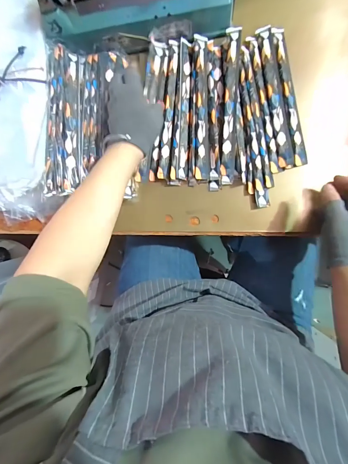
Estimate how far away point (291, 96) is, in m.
0.432
